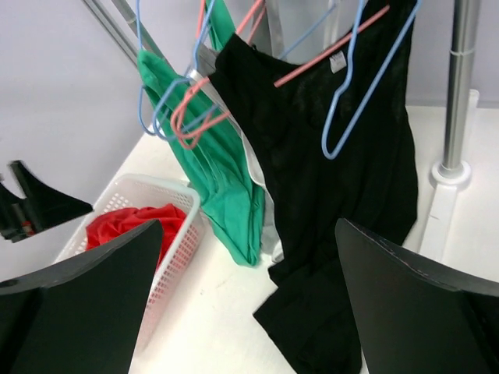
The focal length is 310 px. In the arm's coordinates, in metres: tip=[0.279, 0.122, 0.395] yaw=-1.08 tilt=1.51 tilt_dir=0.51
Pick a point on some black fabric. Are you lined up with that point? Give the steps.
Black fabric: pixel (368, 186)
Where the gripper would land, going straight down: (343, 340)
Error right in the picture ~ 0.078 m
Error up in the picture ~ 0.201 m
Picture right, in the arm's axes = (cos(yaw), sin(yaw)) = (cos(-1.08), sin(-1.08)) = (0.471, -0.882)
Picture up, in the arm's axes = (-sin(yaw), cos(yaw)) = (0.882, 0.471)
Move = error right * picture right + error up * picture up = 0.078 * (0.471, -0.882) + 0.201 * (0.882, 0.471) = (0.214, 0.026) m
Goal = tip + move = (0.279, 0.122) + (0.214, 0.026) = (0.493, 0.148) m
Distance to move = sqrt(0.214**2 + 0.026**2) = 0.216 m
Lined up (within 0.02 m)? 0.216 >= 0.02, so no
